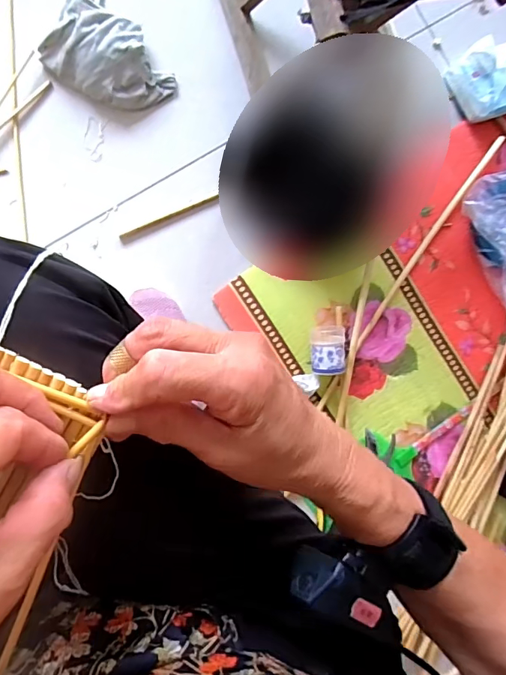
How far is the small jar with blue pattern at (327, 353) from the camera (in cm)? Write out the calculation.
Endpoints: (328, 325), (328, 376)
Actual size ≈ 7.6 cm
Size in pixels = 376 − 325 = 51 px
Focal length ≈ 460 px
Distance = focal length × actual size ÷ size in pixels = 460 × 7.6 ÷ 51 = 68.5 cm
